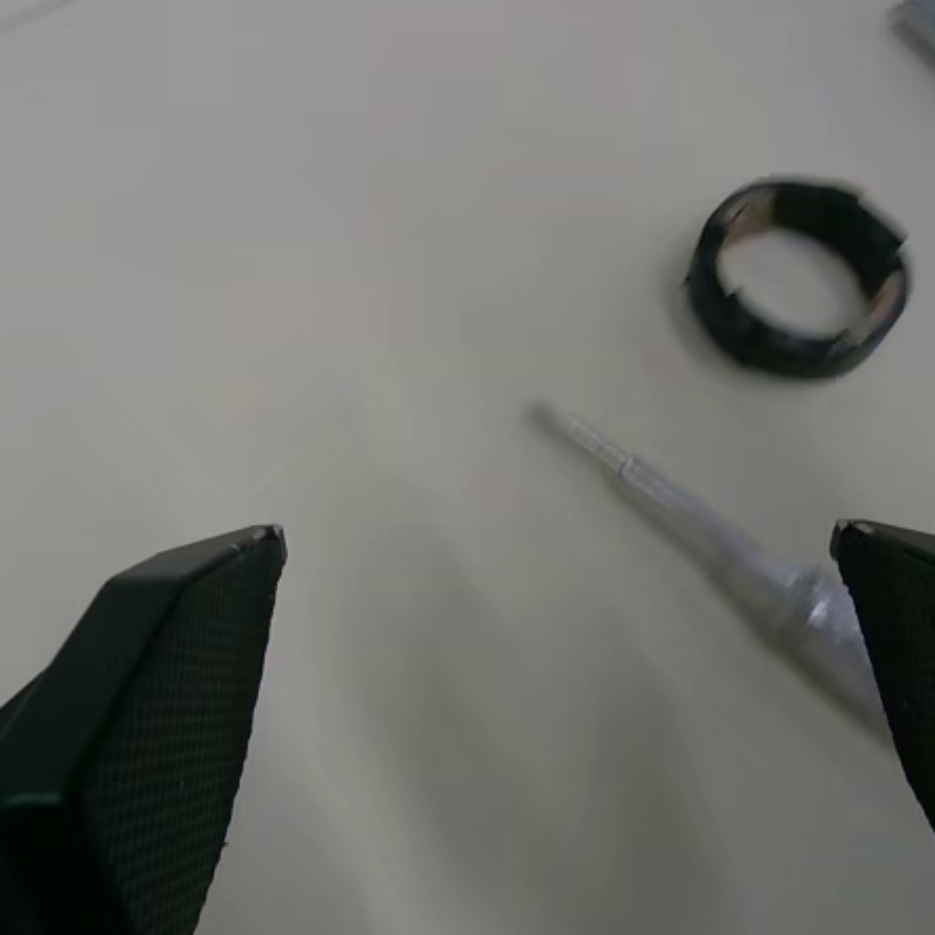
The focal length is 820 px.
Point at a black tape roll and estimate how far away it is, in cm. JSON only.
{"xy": [828, 215], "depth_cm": 16.7}
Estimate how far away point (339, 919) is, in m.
0.12
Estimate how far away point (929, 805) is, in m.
0.08
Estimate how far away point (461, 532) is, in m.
0.15
